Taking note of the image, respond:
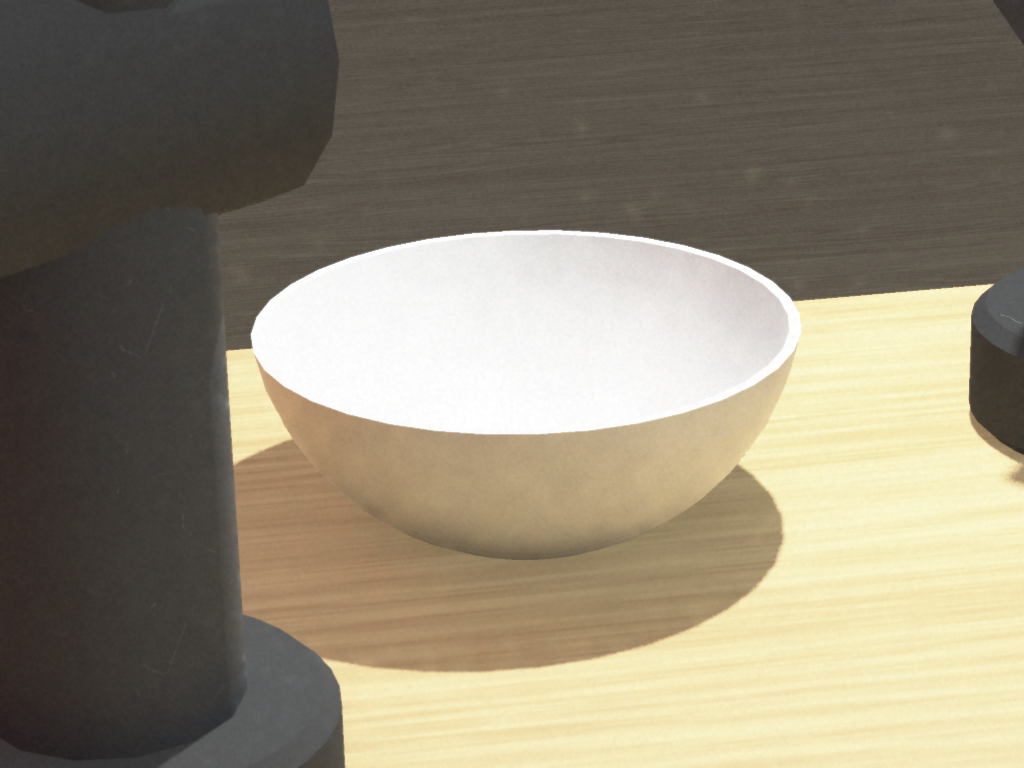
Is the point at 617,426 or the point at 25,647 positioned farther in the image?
the point at 617,426

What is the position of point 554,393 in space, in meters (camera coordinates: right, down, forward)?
(0.012, 0.003, 0.943)

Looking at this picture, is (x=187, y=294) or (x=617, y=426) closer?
(x=187, y=294)

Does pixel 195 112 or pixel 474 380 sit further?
pixel 474 380

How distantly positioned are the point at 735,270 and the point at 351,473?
5.41 inches

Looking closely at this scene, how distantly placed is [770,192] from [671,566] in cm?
210.6

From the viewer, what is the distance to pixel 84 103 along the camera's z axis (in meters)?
0.638

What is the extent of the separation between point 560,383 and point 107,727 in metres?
0.269

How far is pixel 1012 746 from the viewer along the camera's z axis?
0.774 meters

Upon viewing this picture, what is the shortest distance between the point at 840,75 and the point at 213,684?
2.611 metres

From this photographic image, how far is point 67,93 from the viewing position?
635 mm

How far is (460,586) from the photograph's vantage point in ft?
2.822

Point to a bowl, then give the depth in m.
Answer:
(527, 369), 0.946 m

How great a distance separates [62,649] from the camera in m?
0.697

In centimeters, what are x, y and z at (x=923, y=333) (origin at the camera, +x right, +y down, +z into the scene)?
(12.7, -1.6, 101.5)

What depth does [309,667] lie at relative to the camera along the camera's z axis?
29.31 inches

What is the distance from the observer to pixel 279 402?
2.814 feet

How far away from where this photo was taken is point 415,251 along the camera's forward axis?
3.087ft
